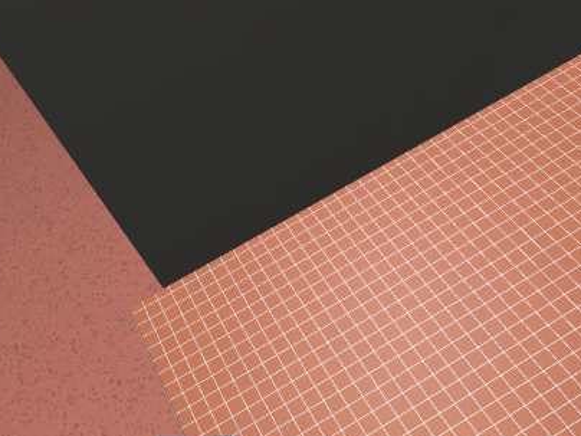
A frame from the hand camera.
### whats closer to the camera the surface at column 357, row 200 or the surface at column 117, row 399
The closer one is the surface at column 357, row 200.

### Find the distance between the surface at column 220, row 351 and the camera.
The surface at column 220, row 351 sits about 38.6 cm away.

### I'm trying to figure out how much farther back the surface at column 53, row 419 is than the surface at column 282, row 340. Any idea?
77.2 cm more distance.

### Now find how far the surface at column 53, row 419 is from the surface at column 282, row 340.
91.9 cm or so.

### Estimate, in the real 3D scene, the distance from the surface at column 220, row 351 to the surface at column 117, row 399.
Estimated: 84.5 cm.

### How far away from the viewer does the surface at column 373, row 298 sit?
It's about 38.6 cm away.

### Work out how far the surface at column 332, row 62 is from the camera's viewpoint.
Looks like 74.7 cm.

